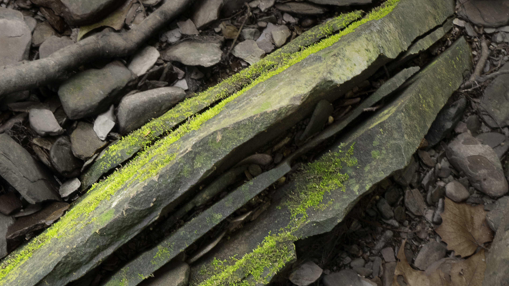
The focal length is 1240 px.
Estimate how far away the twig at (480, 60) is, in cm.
150.4
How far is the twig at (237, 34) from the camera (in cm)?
152.6
